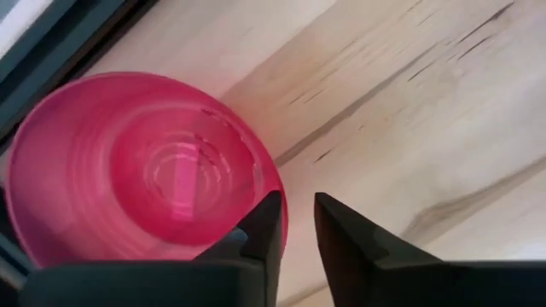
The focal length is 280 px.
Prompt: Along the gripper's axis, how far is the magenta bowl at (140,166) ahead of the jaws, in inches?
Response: Around 1.6 in

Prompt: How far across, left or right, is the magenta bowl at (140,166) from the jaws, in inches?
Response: 3.2 in to the left

